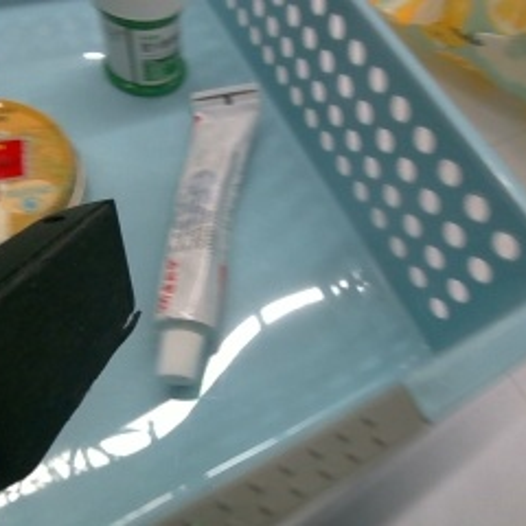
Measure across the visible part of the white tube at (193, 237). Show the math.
Real size ≈ 2.1 cm
Endpoints: (170, 233), (226, 243)
Apparent size = √((226 − 170)² + (243 − 233)²) = 57 px
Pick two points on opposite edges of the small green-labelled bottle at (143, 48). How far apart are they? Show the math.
Real size ≈ 3.2 cm
Endpoints: (106, 48), (180, 48)
Apparent size = 180 − 106 = 74 px
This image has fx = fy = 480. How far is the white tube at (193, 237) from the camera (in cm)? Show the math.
Distance from the camera = focal length × real size ÷ apparent size = 480 × 2.1 ÷ 57 = 17.7 cm
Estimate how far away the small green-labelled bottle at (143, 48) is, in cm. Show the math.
Distance from the camera = focal length × real size ÷ apparent size = 480 × 3.2 ÷ 74 = 20.8 cm
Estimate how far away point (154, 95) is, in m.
0.231
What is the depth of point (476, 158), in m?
0.143
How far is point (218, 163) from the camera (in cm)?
20.1
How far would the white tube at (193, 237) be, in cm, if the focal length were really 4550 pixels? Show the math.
Distance from the camera = focal length × real size ÷ apparent size = 4550 × 2.1 ÷ 57 = 167.6 cm
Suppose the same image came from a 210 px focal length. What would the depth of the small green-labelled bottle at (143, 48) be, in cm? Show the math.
Distance from the camera = focal length × real size ÷ apparent size = 210 × 3.2 ÷ 74 = 9.1 cm
